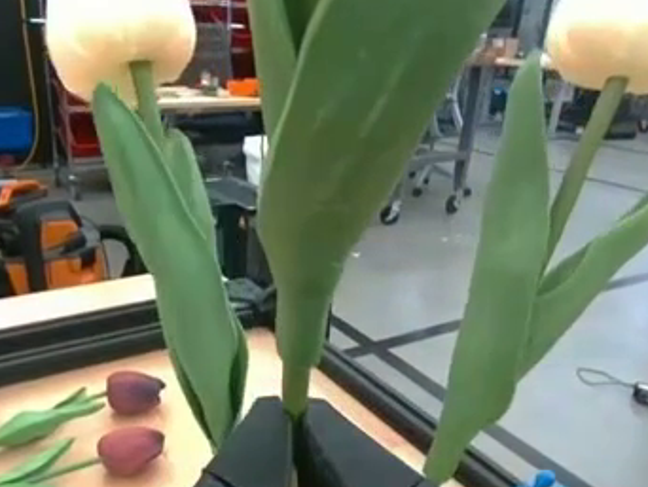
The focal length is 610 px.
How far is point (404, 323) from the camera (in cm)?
255.6
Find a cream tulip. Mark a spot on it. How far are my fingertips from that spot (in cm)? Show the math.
Where the fingertips would meet: at (299, 418), depth ≈ 10.9 cm
Cream tulip: at (120, 25), depth ≈ 13.2 cm
Ahead = object depth - fingertip depth = 13.2 - 10.9 = 2.3 cm
Right of the fingertips ≈ -3.6 cm
Down from the fingertips ≈ -8.1 cm
Total distance = sqrt(ahead^2 + right^2 + down^2) = sqrt(2.3^2 + (-3.6)^2 + (-8.1)^2) = 9.2 cm
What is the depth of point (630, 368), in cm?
229.3
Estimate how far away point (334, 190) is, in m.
0.08
